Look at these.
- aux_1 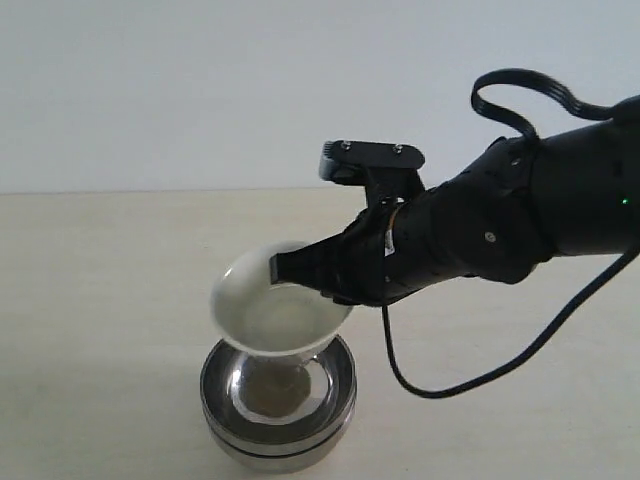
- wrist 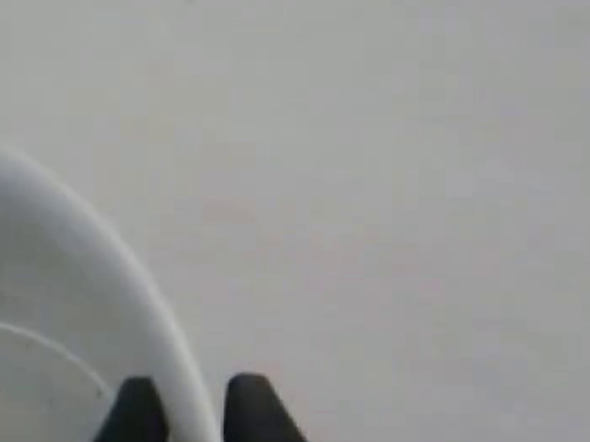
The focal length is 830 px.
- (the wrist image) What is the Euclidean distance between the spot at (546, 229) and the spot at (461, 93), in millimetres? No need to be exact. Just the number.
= 51
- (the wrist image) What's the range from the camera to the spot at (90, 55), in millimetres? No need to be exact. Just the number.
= 301
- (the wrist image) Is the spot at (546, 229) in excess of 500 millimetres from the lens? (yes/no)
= No
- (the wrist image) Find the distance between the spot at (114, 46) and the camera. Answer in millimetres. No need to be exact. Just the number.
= 300
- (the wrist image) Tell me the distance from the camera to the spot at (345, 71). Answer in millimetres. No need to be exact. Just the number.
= 283
